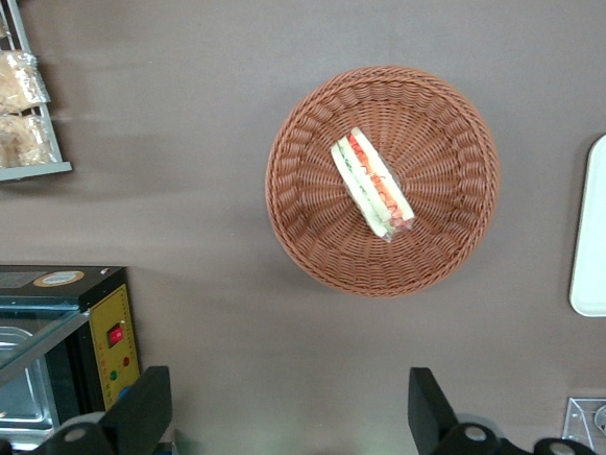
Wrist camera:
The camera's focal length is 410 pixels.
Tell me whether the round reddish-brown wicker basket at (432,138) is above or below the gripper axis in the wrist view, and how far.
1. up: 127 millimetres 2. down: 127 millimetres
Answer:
1
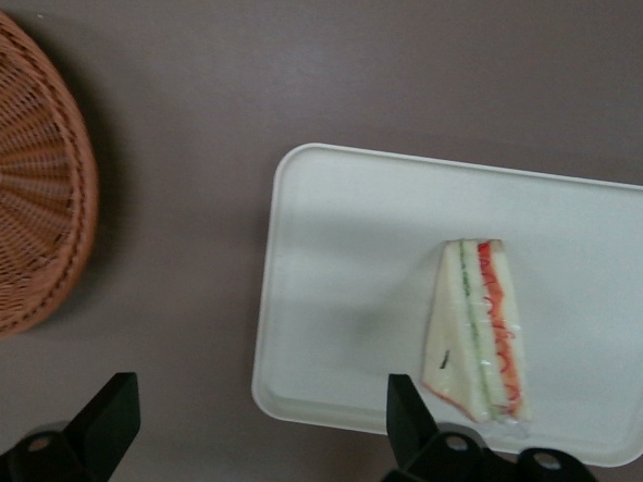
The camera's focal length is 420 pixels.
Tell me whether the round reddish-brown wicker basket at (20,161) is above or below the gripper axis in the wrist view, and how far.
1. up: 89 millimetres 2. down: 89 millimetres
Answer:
1
